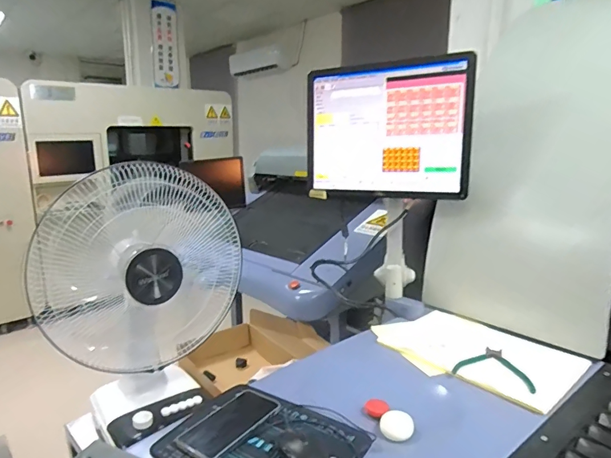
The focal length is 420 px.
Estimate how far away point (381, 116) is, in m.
0.96
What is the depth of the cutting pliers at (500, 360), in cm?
78.5
